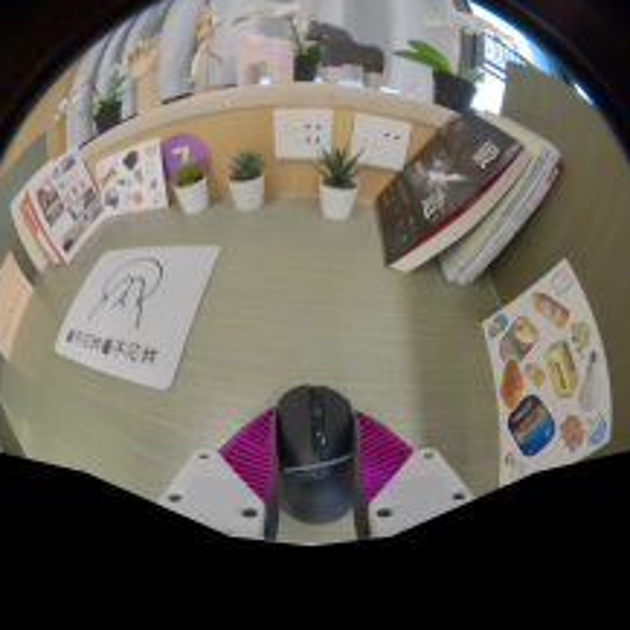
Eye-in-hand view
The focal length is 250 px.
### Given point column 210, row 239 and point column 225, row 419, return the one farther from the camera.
Between point column 210, row 239 and point column 225, row 419, the object deeper in the scene is point column 210, row 239.

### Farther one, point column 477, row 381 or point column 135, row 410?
Comparing point column 135, row 410 and point column 477, row 381, the more distant object is point column 477, row 381.

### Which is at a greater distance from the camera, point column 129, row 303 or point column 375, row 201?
Between point column 129, row 303 and point column 375, row 201, the one lying at greater depth is point column 375, row 201.

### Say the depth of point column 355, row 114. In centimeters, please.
The z-distance from the camera to point column 355, row 114 is 27.8 cm.

